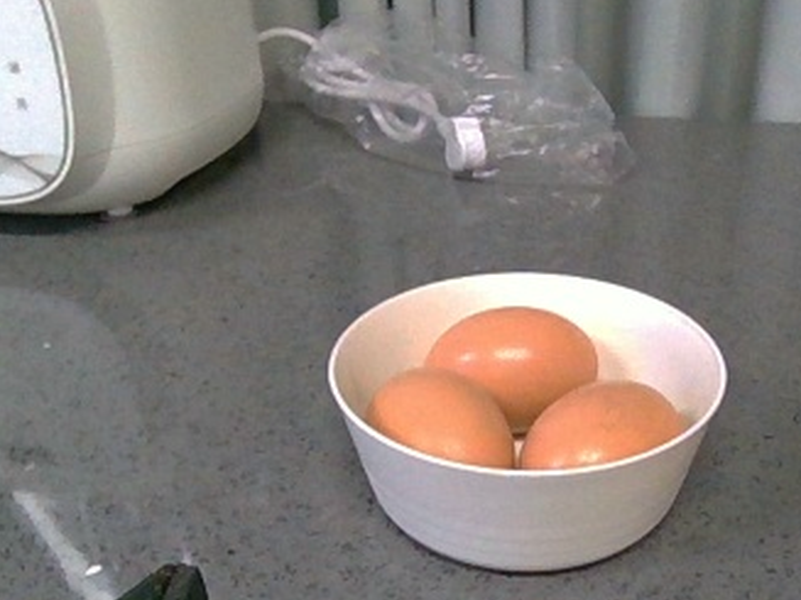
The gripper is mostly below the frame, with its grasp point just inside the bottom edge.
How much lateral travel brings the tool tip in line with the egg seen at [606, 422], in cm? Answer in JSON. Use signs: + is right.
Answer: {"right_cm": 1.9}
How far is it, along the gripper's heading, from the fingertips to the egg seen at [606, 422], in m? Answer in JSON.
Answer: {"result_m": 0.152}
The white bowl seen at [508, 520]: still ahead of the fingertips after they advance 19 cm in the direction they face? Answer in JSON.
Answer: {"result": false}
